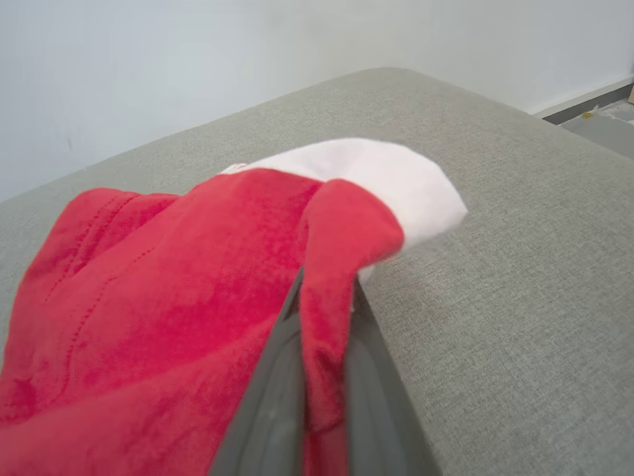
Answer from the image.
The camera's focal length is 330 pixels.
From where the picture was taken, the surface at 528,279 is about 15.7 centimeters away.
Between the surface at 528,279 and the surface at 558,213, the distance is 5.9 centimeters.
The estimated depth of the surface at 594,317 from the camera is 13.4 centimeters.
